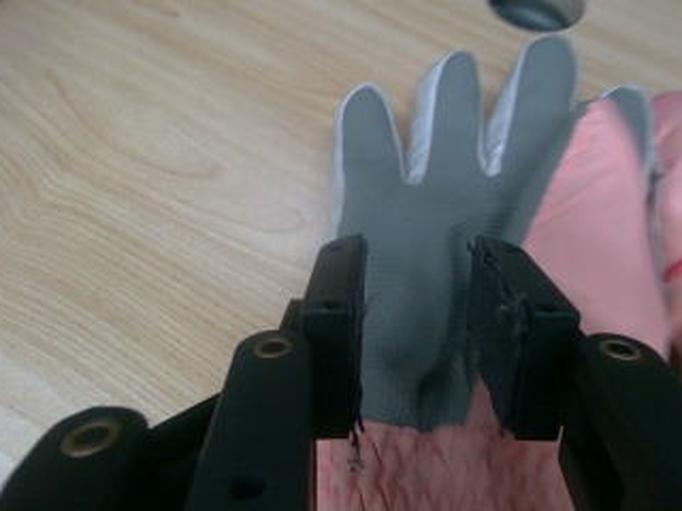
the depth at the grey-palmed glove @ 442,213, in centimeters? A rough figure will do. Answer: 13 centimeters
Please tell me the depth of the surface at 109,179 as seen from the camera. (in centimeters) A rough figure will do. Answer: 19 centimeters
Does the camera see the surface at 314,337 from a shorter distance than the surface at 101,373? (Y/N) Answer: Y
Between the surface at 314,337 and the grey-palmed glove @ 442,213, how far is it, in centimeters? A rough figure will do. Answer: 7 centimeters
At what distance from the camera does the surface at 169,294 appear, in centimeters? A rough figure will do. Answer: 17 centimeters
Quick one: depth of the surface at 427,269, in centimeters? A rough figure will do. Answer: 12 centimeters
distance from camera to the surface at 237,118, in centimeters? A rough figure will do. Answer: 20 centimeters
